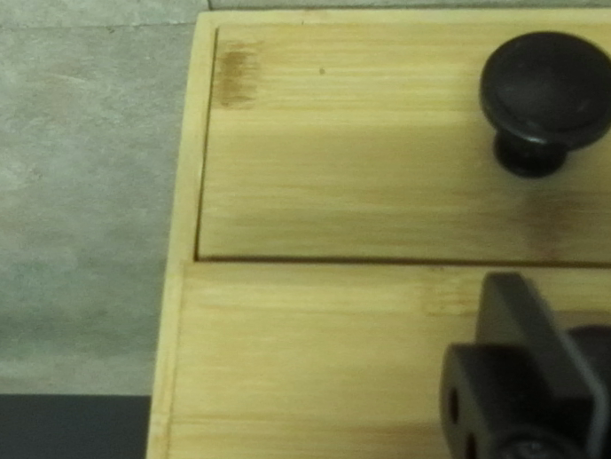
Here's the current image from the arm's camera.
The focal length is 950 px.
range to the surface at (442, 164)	23.1 centimeters
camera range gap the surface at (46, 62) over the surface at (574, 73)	6.9 centimeters
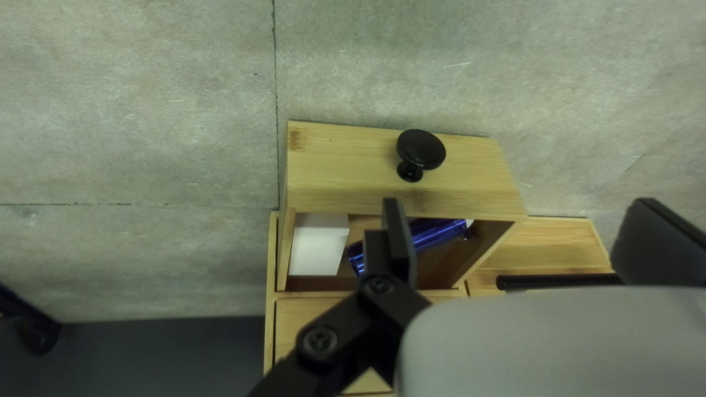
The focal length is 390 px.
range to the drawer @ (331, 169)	24.1 centimeters
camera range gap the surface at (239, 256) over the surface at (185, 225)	6.3 centimeters
